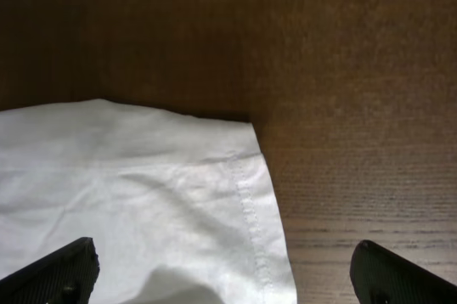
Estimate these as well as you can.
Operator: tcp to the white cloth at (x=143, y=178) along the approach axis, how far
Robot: Approx. 0.079 metres.
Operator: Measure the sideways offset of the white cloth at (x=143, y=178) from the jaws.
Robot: 0.052 metres to the left.
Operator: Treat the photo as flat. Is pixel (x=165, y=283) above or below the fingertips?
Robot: Below.
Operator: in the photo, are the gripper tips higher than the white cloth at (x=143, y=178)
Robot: No.
